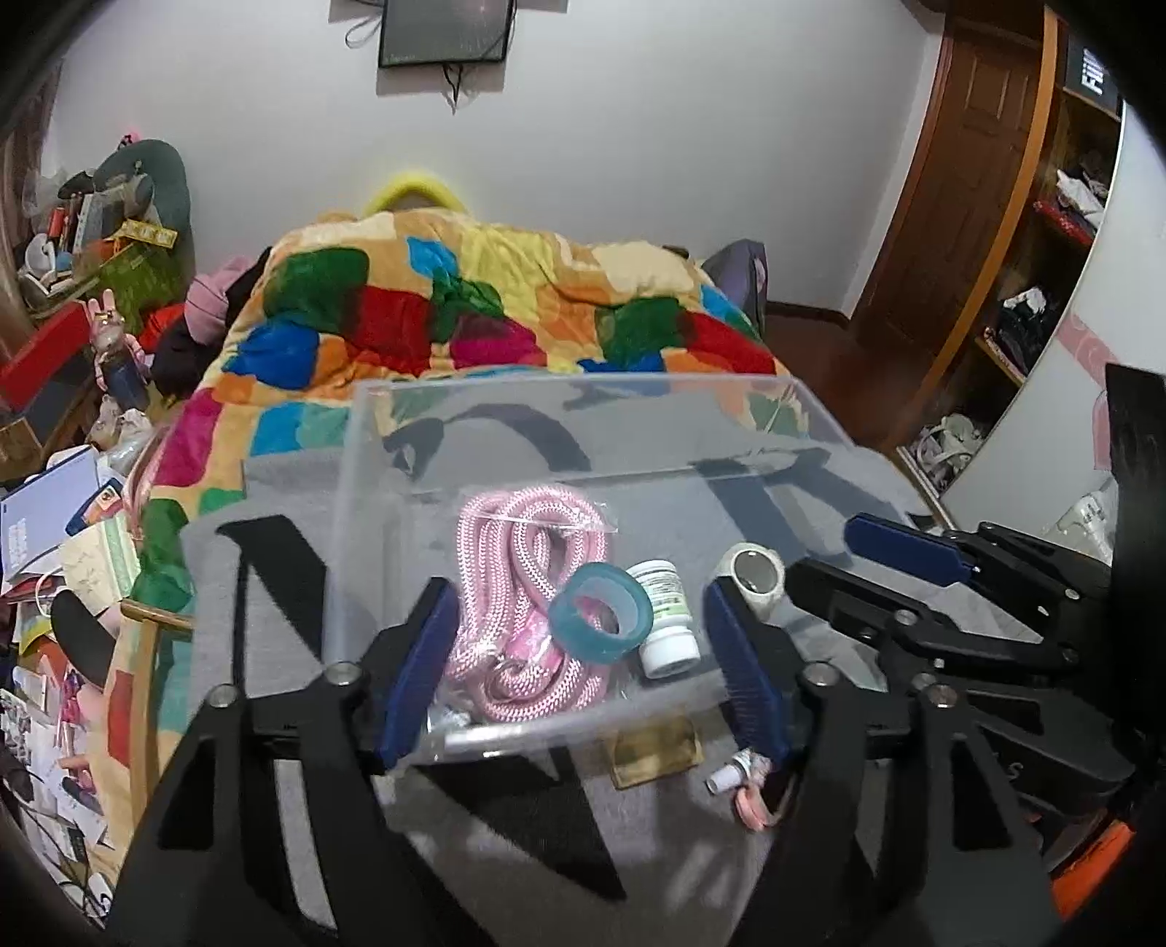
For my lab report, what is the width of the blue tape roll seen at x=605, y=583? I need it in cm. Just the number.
3.7
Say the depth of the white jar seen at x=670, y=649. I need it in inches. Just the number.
6.8
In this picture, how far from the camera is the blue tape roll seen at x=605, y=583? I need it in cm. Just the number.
17.6
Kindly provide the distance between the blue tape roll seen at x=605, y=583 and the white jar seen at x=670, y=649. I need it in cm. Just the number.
3.9
